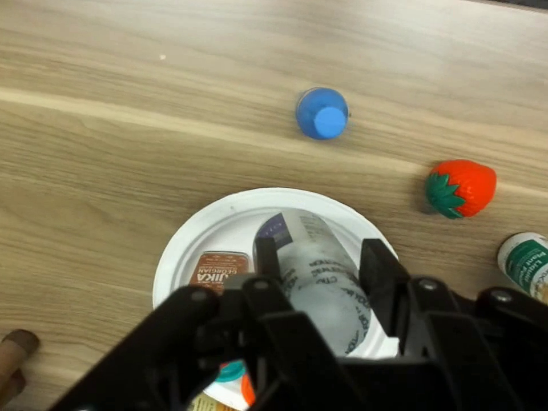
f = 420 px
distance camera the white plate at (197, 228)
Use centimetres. Approximately 34.2 cm
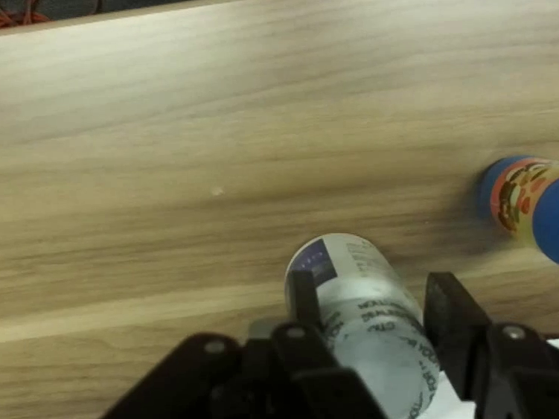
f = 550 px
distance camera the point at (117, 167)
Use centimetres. Approximately 22.7 cm
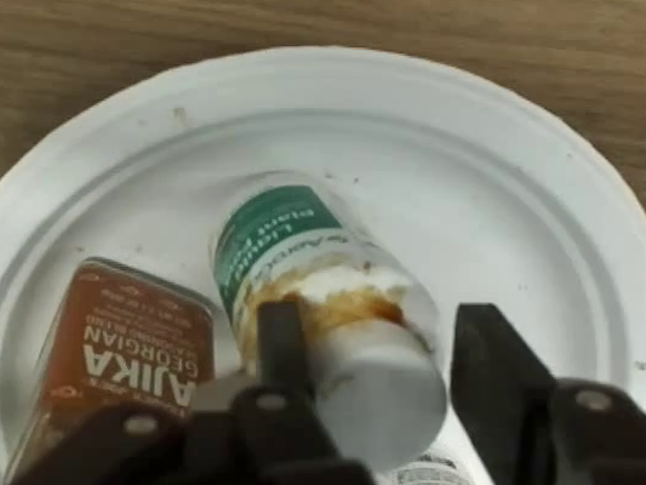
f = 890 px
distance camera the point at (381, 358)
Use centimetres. Approximately 16.0 cm
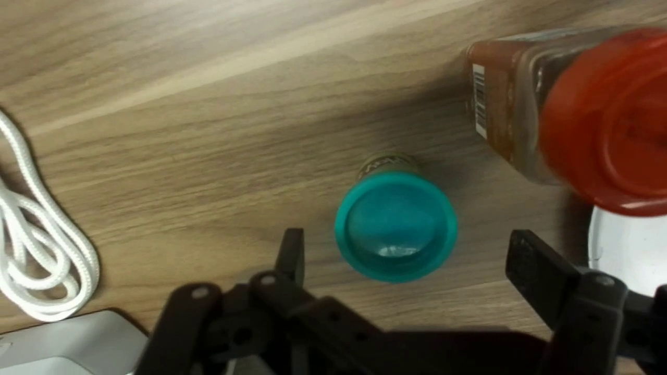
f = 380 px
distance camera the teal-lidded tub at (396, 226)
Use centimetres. Approximately 16.1 cm
